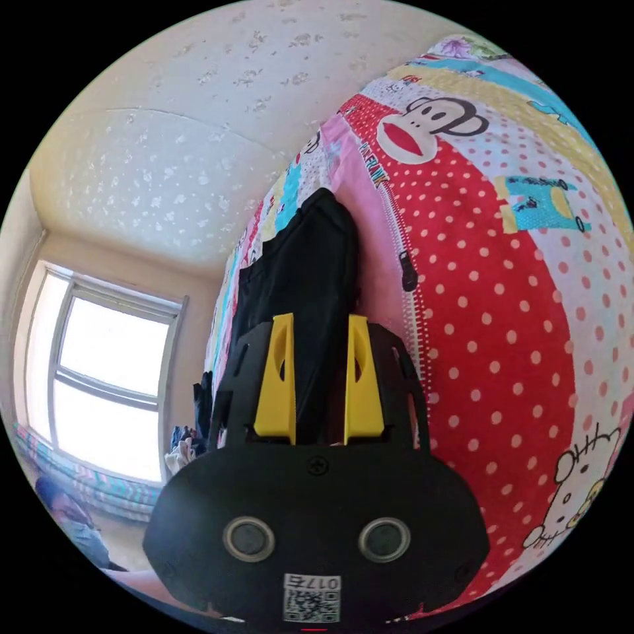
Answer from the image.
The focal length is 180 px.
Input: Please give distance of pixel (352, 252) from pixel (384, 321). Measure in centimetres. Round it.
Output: distance from pixel (352, 252) to pixel (384, 321) is roughly 8 centimetres
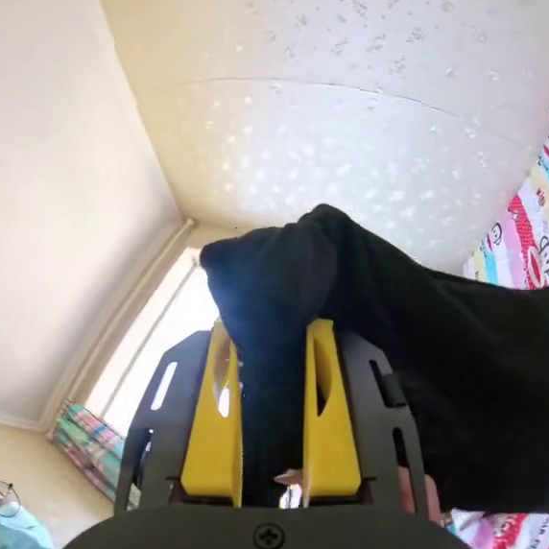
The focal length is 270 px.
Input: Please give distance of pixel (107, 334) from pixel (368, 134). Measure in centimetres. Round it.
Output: distance from pixel (107, 334) to pixel (368, 134) is roughly 235 centimetres
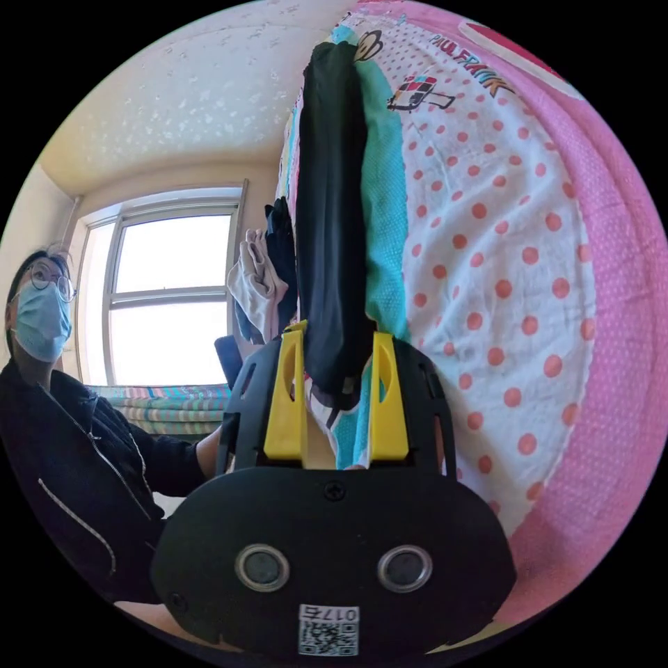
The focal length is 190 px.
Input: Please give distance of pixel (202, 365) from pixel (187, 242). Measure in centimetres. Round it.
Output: distance from pixel (202, 365) to pixel (187, 242) is roughly 100 centimetres
